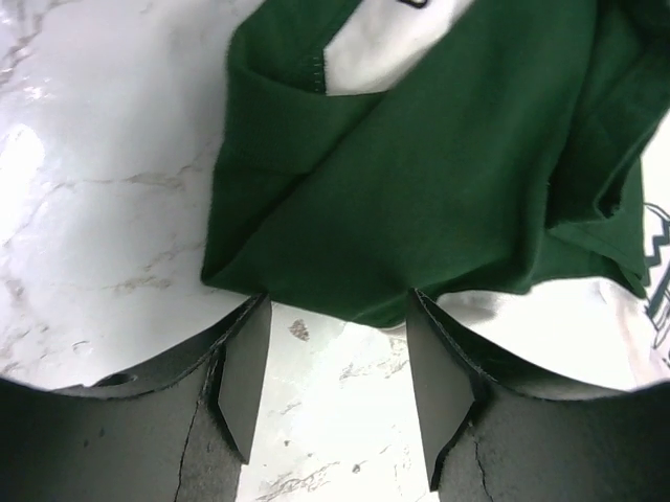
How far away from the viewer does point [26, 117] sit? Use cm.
11.1
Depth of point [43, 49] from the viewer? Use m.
0.109
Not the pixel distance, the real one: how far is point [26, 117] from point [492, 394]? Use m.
0.133
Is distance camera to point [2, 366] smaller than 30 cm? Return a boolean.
True
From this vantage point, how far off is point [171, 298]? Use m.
0.139
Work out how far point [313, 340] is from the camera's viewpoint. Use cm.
16.9
